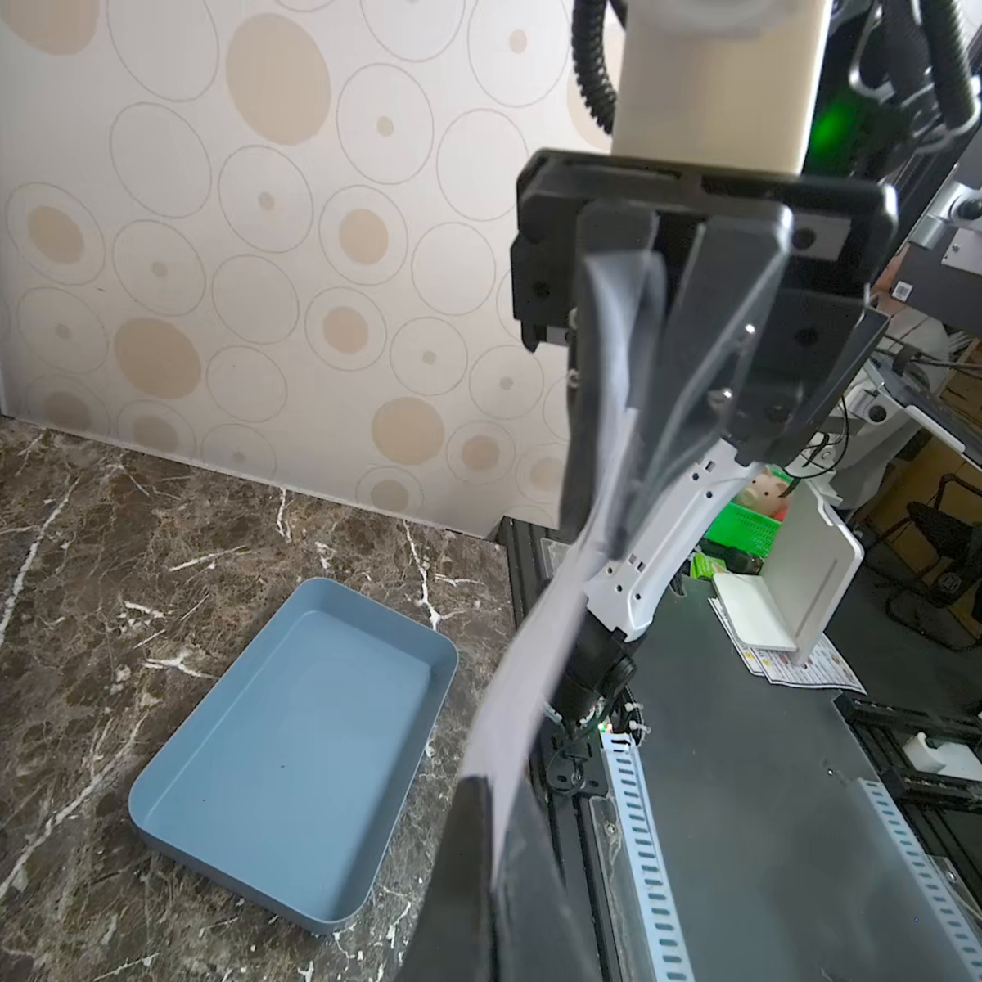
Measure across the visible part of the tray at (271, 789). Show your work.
True size ≈ 19.2 cm
Opposite edges: (206, 696), (405, 797)
Size in the image = sqrt((405 - 206)^2 + (797 - 696)^2) = 223 px
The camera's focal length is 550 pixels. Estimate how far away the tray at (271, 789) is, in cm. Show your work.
Distance = focal length * true size / size in the image = 550 * 19.2 / 223 = 47.4 cm
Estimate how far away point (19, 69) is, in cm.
55.7
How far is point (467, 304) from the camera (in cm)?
69.8
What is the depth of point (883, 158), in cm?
22.1
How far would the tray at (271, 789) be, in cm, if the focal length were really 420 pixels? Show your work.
Distance = focal length * true size / size in the image = 420 * 19.2 / 223 = 36.2 cm
